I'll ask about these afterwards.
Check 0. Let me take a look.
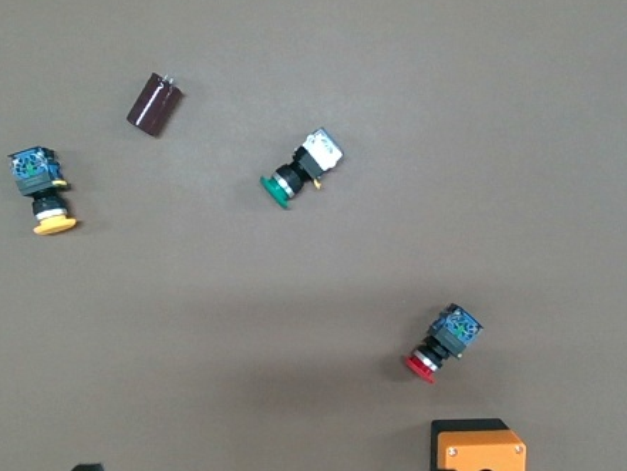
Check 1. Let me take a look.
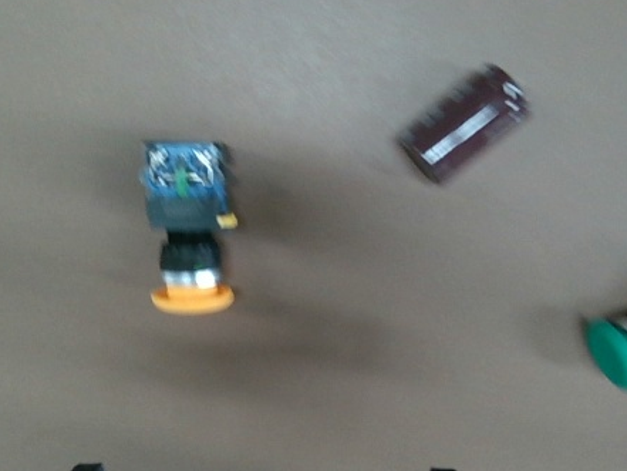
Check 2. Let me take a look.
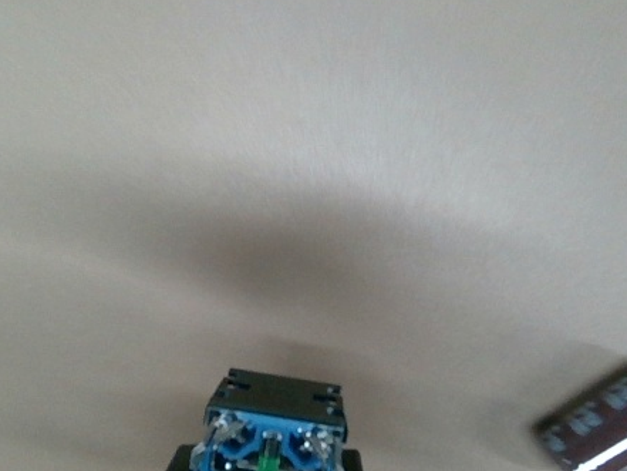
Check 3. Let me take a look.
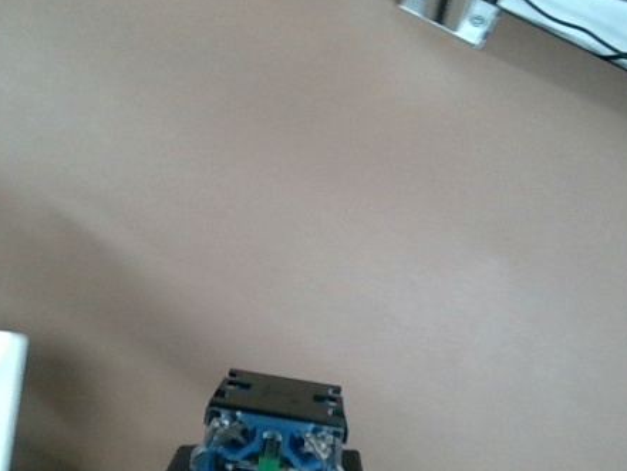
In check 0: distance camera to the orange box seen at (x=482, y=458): 508 mm
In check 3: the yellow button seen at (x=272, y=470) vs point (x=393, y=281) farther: Point (x=393, y=281)
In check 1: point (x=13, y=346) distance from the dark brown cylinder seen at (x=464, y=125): 256 mm
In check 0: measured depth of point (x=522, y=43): 543 mm
